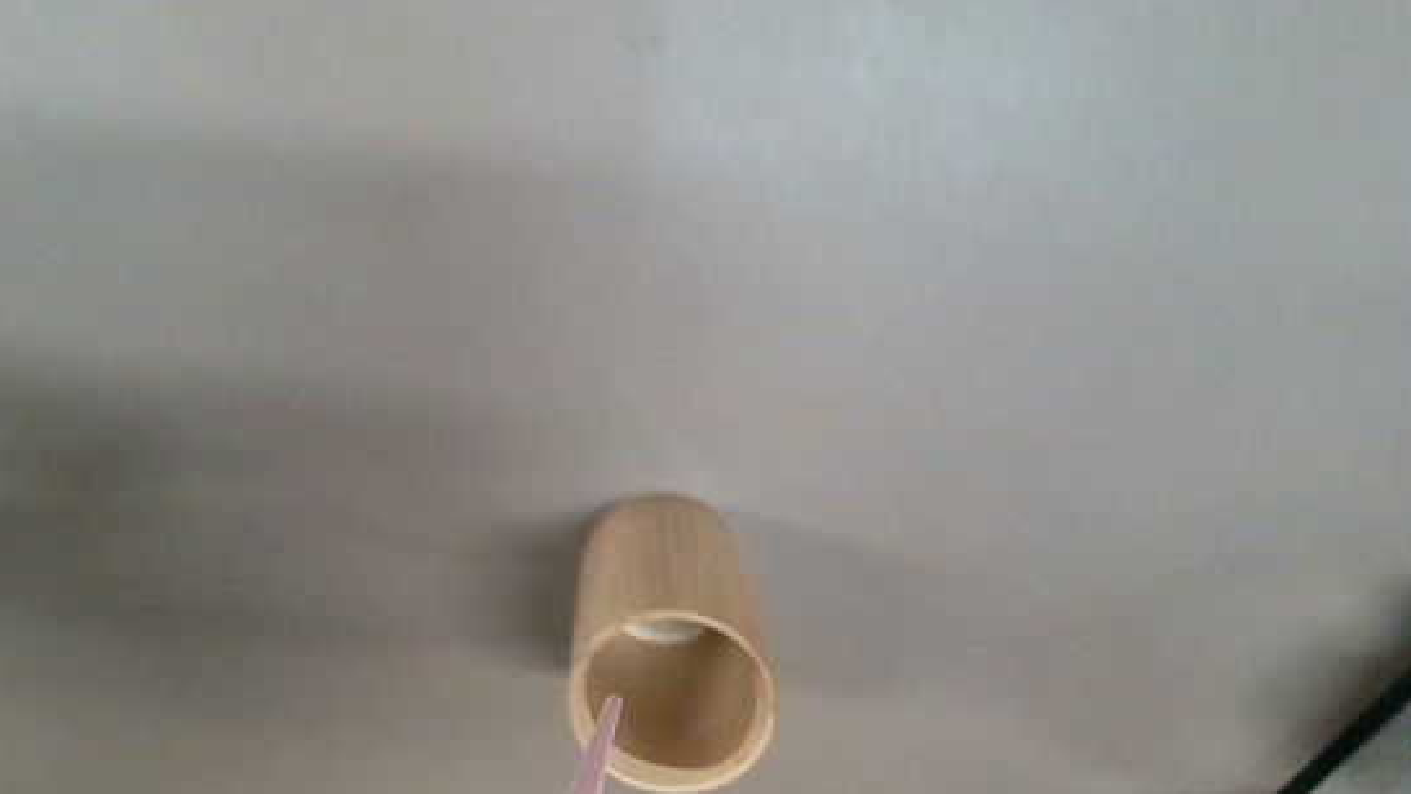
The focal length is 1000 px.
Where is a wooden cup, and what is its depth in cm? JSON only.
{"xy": [670, 640], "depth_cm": 49.0}
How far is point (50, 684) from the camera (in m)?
0.530
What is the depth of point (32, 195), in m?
0.435
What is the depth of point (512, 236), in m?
0.437
